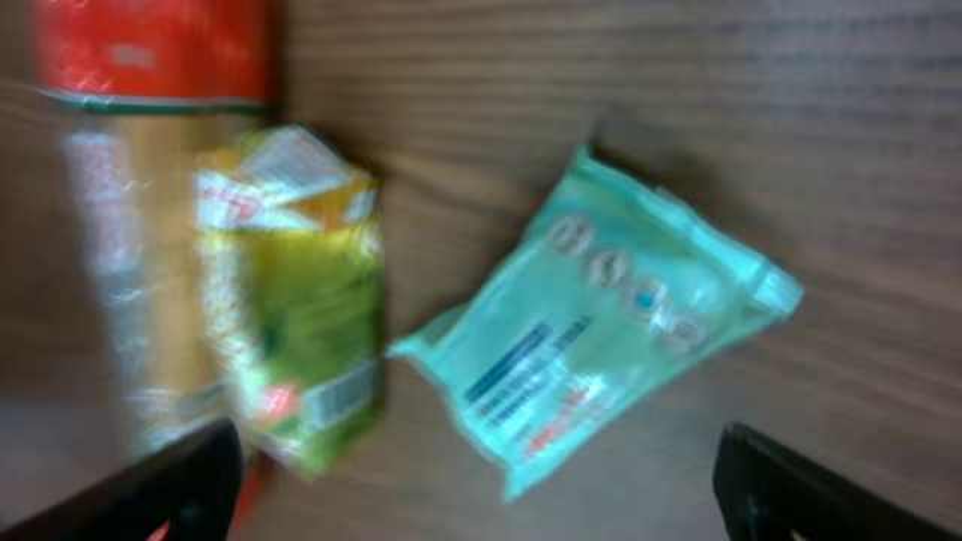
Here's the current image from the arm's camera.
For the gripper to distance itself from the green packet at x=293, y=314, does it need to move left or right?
right
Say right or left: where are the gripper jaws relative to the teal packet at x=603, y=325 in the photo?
left
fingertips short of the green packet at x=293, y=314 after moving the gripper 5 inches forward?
nope
